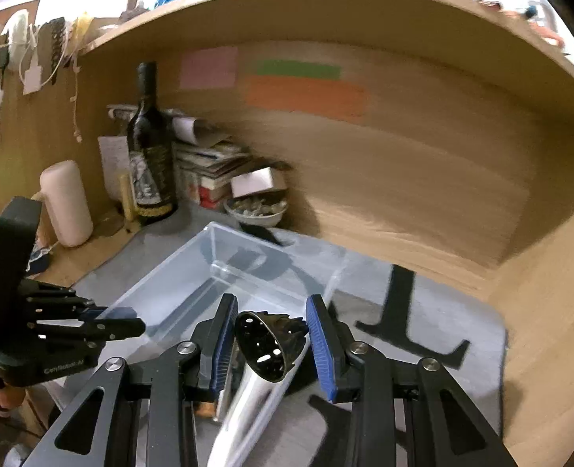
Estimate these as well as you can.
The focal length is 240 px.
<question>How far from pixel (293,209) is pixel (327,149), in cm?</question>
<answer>The distance of pixel (327,149) from pixel (293,209) is about 13.3 cm.</answer>
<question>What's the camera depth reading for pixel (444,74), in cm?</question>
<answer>Along the camera's viewing axis, pixel (444,74) is 24.0 cm out.</answer>
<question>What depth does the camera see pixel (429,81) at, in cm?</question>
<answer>The camera is separated from pixel (429,81) by 25.9 cm.</answer>
